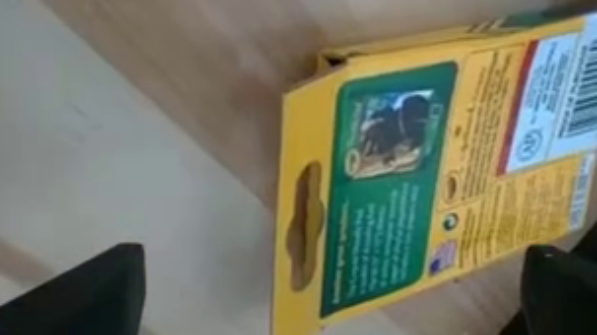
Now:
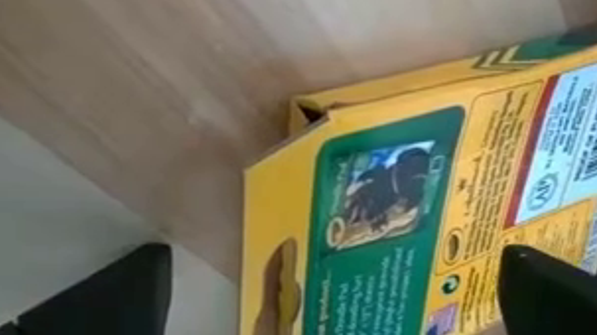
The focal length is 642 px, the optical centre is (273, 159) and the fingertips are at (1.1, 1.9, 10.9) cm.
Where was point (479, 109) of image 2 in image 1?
[470, 65]
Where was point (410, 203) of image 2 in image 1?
[414, 144]
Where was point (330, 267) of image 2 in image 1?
[347, 192]
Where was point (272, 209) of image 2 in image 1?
[301, 134]
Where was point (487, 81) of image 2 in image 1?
[477, 42]
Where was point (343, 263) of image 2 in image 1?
[359, 190]
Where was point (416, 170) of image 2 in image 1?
[419, 114]
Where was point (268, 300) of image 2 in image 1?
[299, 210]
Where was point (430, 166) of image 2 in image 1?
[430, 112]
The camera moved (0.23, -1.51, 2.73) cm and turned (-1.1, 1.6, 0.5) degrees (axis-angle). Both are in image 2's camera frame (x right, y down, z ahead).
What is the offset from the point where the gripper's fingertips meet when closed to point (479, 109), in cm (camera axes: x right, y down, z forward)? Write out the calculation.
Match in image 1: (470, 65)
Lens distortion: small
Without the rotation = (470, 65) rotated by (1.1, -1.6, -0.5) degrees = (450, 52)
Parallax in y = 52 - 109 = -57 px
Pixels from centre = 52 - 159 = -107 px
Depth = (focal length * move down - pixels from centre * move ahead) / parallax = (642 * (-1.51) - (-107) * 2.73) / (-57) = (-969.42 - (-292.11)) / (-57) = -677.31 / (-57) = 11.9 cm
Right of the camera = (x - centre x) * depth / focal length = (479 - 273) * 11.9 / 642 = 3.8 cm
Down from the camera = (y - centre y) * depth / focal length = (109 - 159) * 11.9 / 642 = -0.9 cm
Offset = (right, down, depth) - fingertips = (3.8, -0.9, 11.9) - (1.1, 1.9, 10.9) = (2.7, -2.8, 1.0) cm
Would the fingertips close on that exact spot? no
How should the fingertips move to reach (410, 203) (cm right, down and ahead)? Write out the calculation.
Match in image 1: (414, 144)
Lens distortion: small
Without the rotation = (414, 144) rotated by (1.1, -1.6, -0.5) degrees = (395, 131)
Parallax in y = 131 - 203 = -72 px
Pixels from centre = 131 - 159 = -28 px
Depth = (focal length * move down - pixels from centre * move ahead) / parallax = (642 * (-1.51) - (-28) * 2.73) / (-72) = (-969.42 - (-76.44)) / (-72) = -892.98 / (-72) = 12.4 cm
Right of the camera = (x - centre x) * depth / focal length = (410 - 273) * 12.4 / 642 = 2.6 cm
Down from the camera = (y - centre y) * depth / focal length = (203 - 159) * 12.4 / 642 = 0.8 cm
Offset = (right, down, depth) - fingertips = (2.6, 0.8, 12.4) - (1.1, 1.9, 10.9) = (1.5, -1.1, 1.5) cm
Would the fingertips close on that exact spot? no
